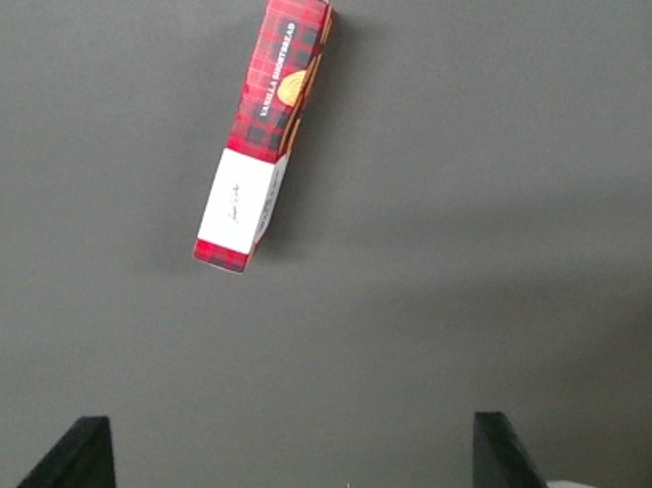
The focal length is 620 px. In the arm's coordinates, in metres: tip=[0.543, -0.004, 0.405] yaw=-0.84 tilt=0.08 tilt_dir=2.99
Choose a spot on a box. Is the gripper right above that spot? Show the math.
Box: at (300, 16)
Where the gripper would land: (346, 181)
Gap right in the image ≈ -0.026 m
Gap up in the image ≈ 0.131 m
Image right, in the arm's axes = (cos(yaw), sin(yaw)) = (cos(-0.84), sin(-0.84)) = (0.667, -0.745)
Image up, in the arm's axes = (-sin(yaw), cos(yaw)) = (0.745, 0.667)
Move = gap right × image right + gap up × image up = -0.026 × (0.667, -0.745) + 0.131 × (0.745, 0.667) = (0.080, 0.107) m
Target = tip + move = (0.543, -0.004) + (0.080, 0.107) = (0.623, 0.103) m
Length of the move = √(0.080² + 0.107²) = 0.134 m
Lined up (within 0.02 m)? 0.134 ≥ 0.02, so no
